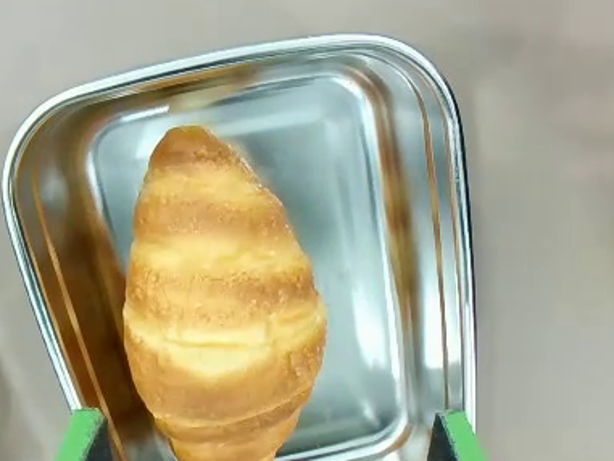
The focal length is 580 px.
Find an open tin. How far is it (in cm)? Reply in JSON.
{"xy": [360, 216], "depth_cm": 21.4}
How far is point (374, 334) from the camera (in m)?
0.23
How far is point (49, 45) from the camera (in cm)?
18.7
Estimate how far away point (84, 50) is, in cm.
18.9
